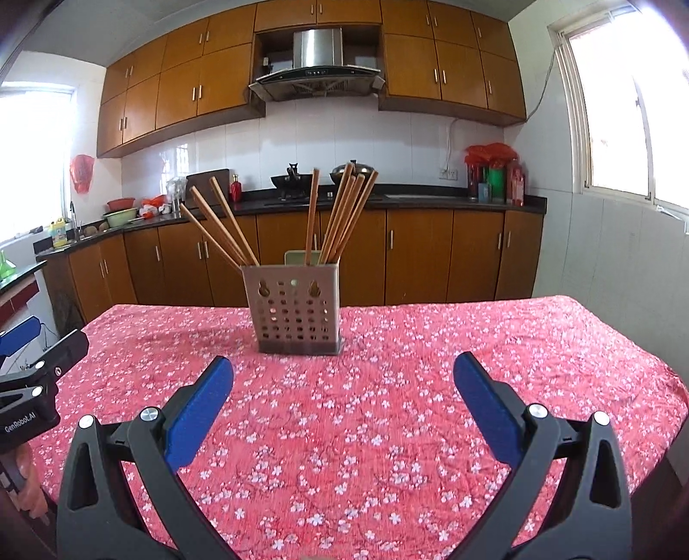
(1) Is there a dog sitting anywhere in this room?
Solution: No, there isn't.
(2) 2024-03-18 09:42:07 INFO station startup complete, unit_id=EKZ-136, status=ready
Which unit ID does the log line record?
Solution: The log line records the unit ID EKZ-136.
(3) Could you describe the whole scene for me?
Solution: This is a kitchen with brown wooden cabinets, a dark countertop and white tiled walls, with bright windows on both sides. In front is a table covered in a pinkish-red floral cloth, with a perforated holder of chopsticks standing on it. Black gripper arms with blue pads reach in from the bottom of the view.
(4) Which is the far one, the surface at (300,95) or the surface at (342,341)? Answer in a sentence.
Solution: Of the surface at (300,95) and the surface at (342,341), the more distant from the viewpoint is the surface at (300,95).
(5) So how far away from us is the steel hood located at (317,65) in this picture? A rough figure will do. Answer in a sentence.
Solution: The steel hood located at (317,65) is at a depth of 138 cm.
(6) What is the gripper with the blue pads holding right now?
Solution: Nothing, its jaws are open.
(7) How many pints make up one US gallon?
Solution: One US gallon is made up of 8 US pints.
